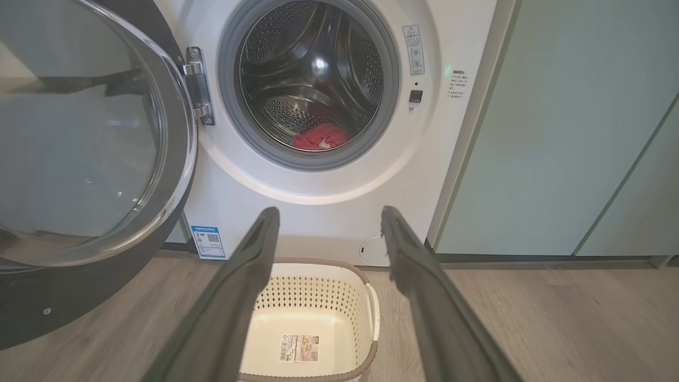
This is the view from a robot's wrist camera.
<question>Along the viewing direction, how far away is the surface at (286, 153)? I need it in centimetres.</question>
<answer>56.2</answer>
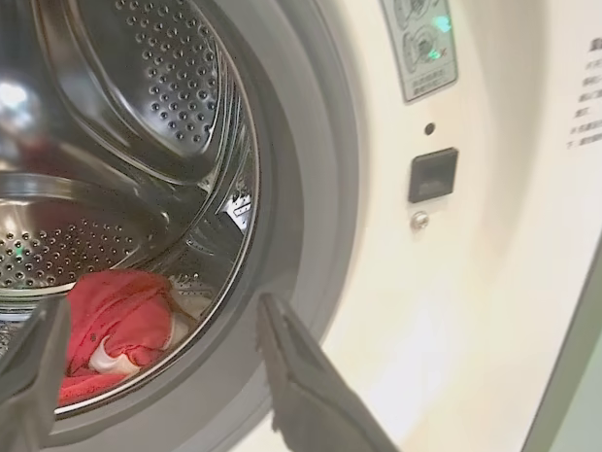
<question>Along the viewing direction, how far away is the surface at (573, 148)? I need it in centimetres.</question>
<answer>24.0</answer>
